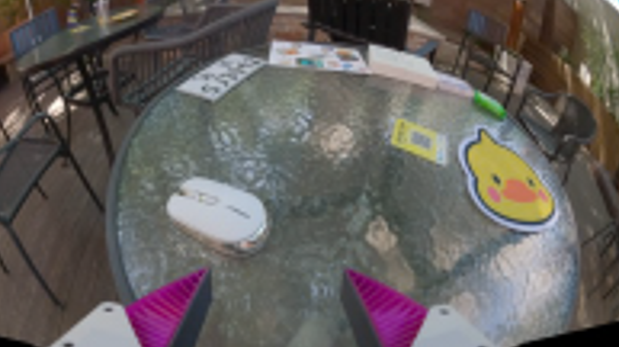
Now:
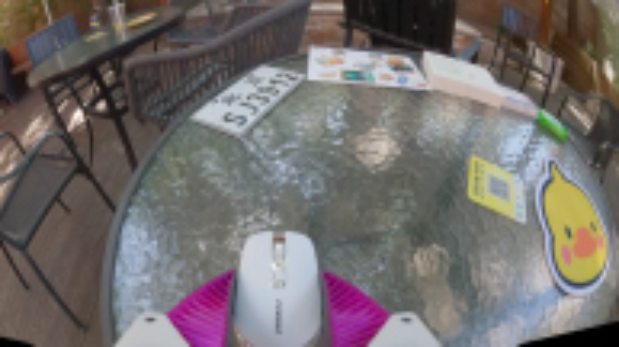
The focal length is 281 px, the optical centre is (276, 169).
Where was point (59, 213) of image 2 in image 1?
[37, 199]
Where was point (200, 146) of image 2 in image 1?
[183, 107]
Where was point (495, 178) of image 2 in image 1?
[418, 134]
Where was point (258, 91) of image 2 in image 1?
[228, 71]
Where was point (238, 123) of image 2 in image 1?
[213, 93]
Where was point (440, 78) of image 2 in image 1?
[380, 64]
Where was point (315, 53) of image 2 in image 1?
[276, 45]
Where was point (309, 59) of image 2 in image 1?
[271, 50]
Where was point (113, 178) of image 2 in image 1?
[88, 166]
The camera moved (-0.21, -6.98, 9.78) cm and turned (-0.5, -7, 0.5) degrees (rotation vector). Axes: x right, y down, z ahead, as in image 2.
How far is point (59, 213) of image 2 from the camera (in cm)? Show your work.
In image 1: (37, 199)
Lens distortion: too large to triangulate
Estimated depth ≈ 118.3 cm
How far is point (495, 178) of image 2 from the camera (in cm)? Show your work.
In image 1: (418, 134)
Lens distortion: too large to triangulate
Estimated depth ≈ 26.1 cm
